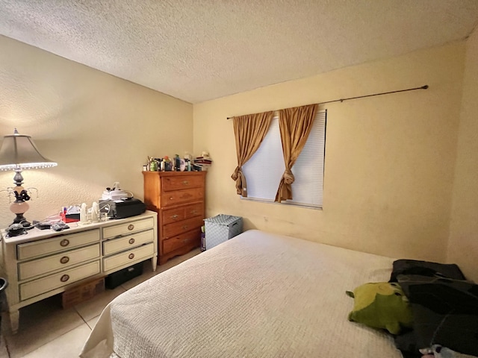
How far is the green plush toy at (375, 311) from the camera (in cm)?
100.2
